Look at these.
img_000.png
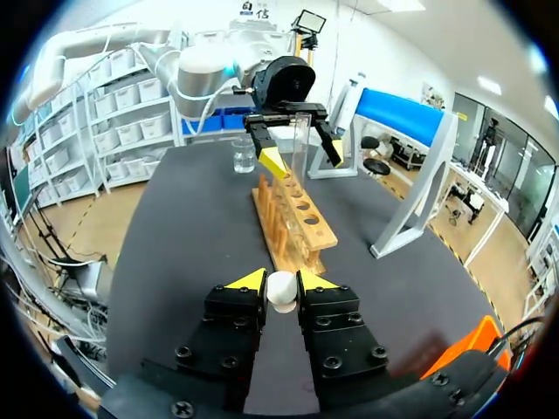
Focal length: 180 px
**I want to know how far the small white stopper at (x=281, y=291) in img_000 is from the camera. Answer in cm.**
about 9.1 cm

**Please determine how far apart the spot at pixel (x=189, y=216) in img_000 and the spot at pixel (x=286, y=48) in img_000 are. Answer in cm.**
about 189.8 cm

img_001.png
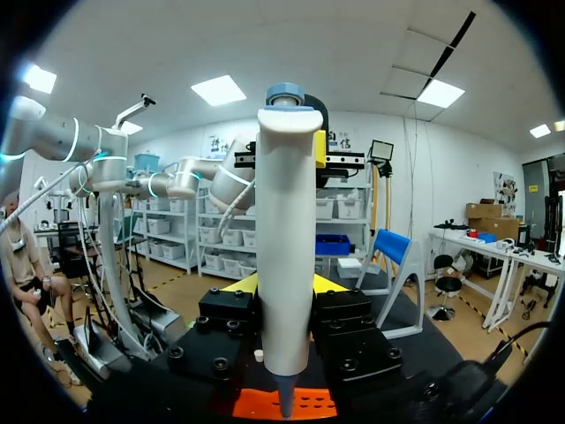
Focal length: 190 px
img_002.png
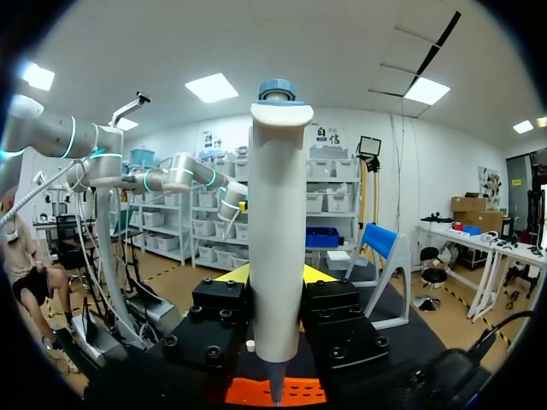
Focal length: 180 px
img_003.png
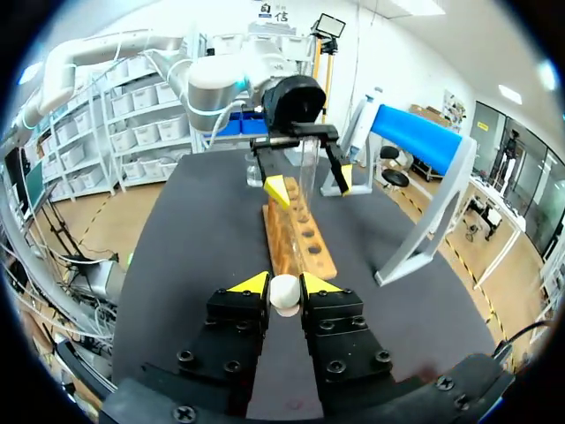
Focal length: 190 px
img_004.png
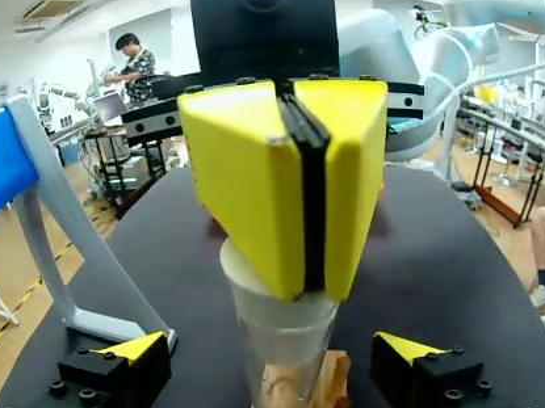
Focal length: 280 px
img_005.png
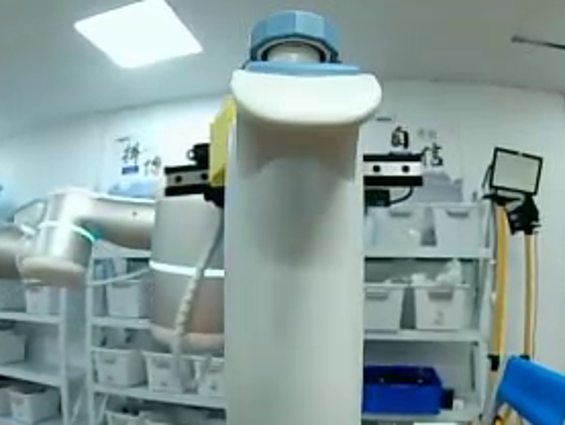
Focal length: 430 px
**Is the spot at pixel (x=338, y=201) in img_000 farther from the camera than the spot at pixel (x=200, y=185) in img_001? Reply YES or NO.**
NO

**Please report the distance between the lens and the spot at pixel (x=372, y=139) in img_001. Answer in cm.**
about 254.4 cm

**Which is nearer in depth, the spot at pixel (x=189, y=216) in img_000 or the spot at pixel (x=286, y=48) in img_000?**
the spot at pixel (x=189, y=216) in img_000

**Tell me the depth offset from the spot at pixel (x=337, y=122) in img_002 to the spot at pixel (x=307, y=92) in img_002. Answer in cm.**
about -36.3 cm

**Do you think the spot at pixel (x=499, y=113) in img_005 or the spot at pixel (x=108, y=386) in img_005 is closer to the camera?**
the spot at pixel (x=108, y=386) in img_005

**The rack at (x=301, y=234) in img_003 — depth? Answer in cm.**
about 26.7 cm

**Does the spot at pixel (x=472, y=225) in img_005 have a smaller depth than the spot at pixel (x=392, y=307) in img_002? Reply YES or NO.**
NO

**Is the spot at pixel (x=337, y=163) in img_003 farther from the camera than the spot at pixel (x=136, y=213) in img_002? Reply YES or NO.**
NO

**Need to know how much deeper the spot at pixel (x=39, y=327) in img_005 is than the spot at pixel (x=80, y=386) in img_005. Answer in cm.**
about 45.6 cm

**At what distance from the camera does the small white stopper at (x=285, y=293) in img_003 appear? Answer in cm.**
about 9.0 cm

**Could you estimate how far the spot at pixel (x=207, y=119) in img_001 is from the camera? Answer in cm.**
about 294.3 cm

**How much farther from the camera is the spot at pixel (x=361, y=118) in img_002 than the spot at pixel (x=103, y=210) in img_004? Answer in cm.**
33.5 cm

